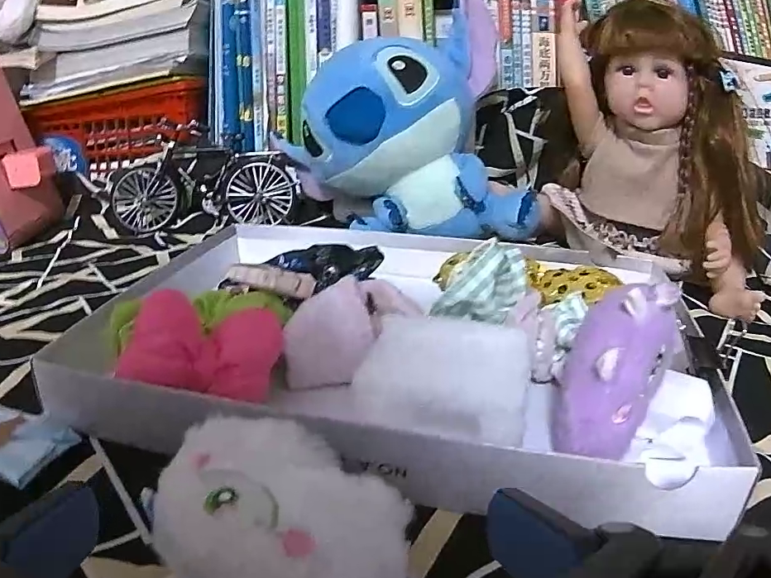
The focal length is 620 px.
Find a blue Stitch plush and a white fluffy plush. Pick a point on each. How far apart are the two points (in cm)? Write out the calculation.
Blue Stitch plush: at (390, 106), depth ≈ 41.7 cm
White fluffy plush: at (261, 520), depth ≈ 16.2 cm
Difference across the image ≈ 23.0 cm
Depth difference = 41.7 - 16.2 = 25.5 cm
Straight-line distance = √(difference across the image² + depth difference²) = √(23.0² + 25.5²) = 34.3 cm
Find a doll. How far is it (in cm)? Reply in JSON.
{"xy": [661, 180], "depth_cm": 38.6}
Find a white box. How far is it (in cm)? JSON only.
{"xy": [440, 471], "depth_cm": 20.3}
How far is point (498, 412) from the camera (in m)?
0.197
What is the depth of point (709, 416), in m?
0.204
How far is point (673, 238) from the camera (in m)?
0.387
